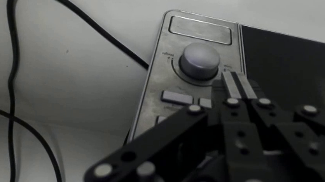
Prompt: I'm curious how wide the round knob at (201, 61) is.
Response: 31 millimetres

